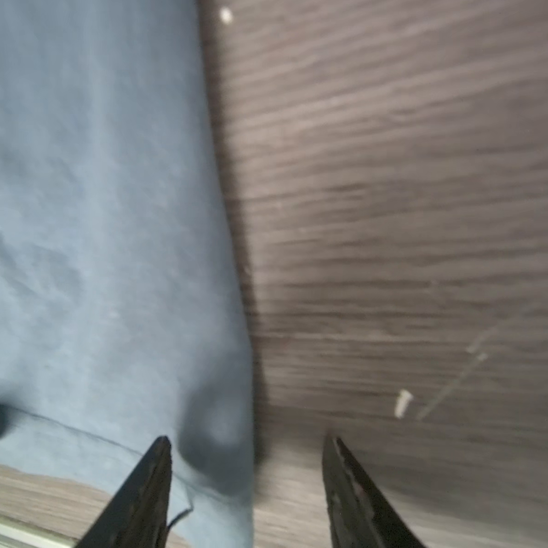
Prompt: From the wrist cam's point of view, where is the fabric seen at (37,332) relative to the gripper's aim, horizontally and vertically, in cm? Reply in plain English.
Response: The alignment correction needed for the fabric in the gripper's frame is 6.9 centimetres to the left and 2.6 centimetres up.

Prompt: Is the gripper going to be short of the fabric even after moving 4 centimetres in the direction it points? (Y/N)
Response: N

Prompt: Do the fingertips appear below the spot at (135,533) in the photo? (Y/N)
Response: N.

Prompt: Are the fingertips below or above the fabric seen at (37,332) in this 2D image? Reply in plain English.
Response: The fingertips appear below the fabric seen at (37,332) in the 2D image.

